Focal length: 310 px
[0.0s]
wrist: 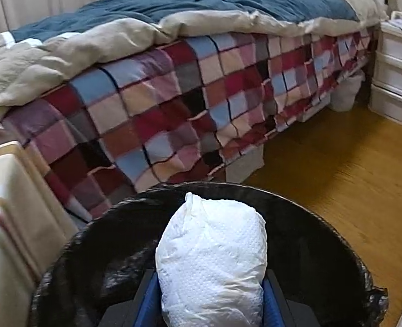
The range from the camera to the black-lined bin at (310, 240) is 25.9 cm.
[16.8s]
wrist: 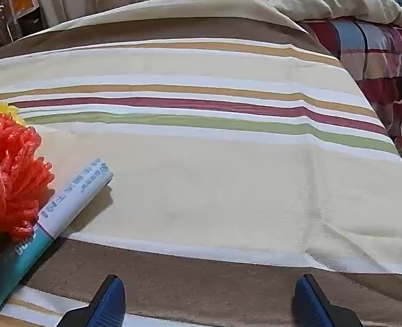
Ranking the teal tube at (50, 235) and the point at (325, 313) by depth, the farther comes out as the teal tube at (50, 235).
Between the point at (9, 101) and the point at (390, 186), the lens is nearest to the point at (390, 186).
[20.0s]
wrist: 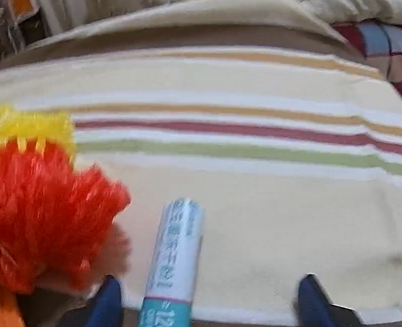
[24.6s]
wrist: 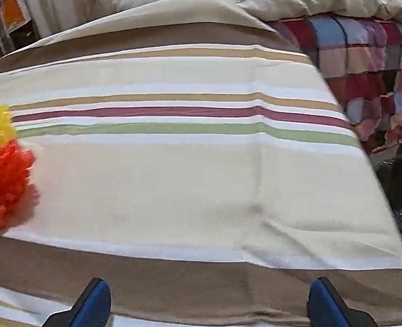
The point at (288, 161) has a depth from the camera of 17.4 cm.
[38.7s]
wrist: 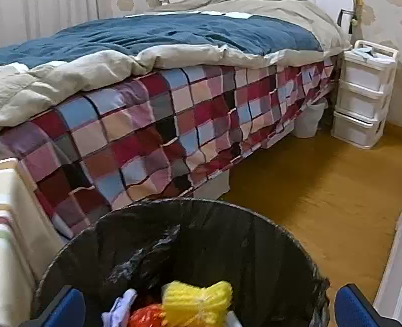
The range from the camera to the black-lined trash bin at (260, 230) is 32.9 cm.
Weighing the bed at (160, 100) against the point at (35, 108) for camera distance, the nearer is the point at (35, 108).
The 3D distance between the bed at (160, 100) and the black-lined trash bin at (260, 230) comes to 46.0 cm.
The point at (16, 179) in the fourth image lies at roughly 15.6 cm from the camera.
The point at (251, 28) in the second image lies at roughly 30.6 cm from the camera.
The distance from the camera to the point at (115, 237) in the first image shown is 29.4 cm.
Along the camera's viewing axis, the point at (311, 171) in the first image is 118.3 cm out.
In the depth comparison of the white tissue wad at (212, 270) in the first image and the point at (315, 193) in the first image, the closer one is the white tissue wad at (212, 270) in the first image.
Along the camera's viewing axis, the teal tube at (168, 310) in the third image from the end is 10.5 cm out.
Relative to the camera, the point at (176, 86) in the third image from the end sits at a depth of 23.8 cm.
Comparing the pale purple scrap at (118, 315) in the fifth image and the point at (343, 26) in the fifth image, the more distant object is the point at (343, 26) in the fifth image.
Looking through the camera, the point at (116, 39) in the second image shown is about 31.6 cm away.
